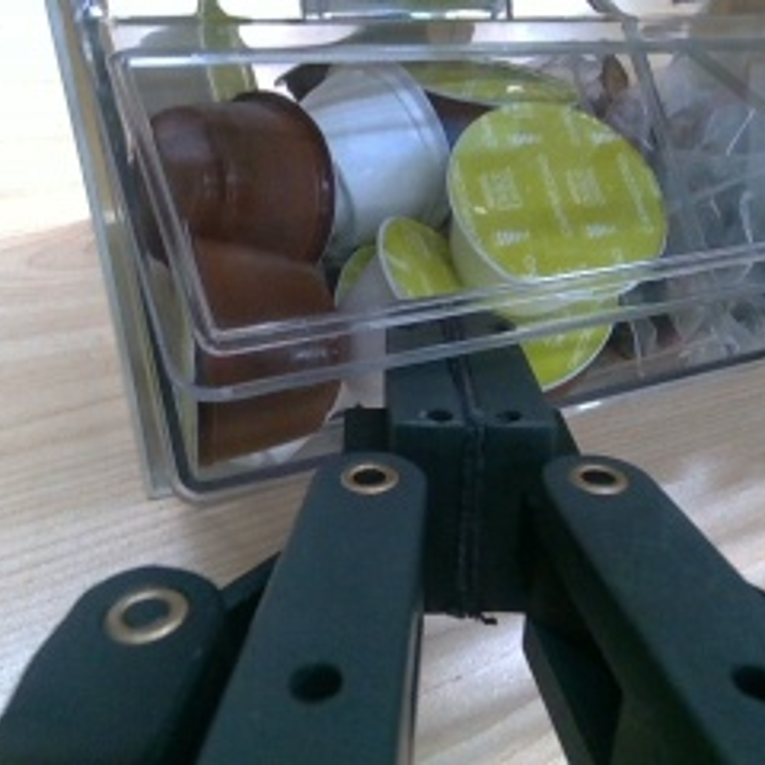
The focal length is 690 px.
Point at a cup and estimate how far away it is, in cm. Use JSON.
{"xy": [371, 113], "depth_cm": 16.9}
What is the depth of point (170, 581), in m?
0.065
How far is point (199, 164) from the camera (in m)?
0.151
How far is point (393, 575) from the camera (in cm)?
6.3
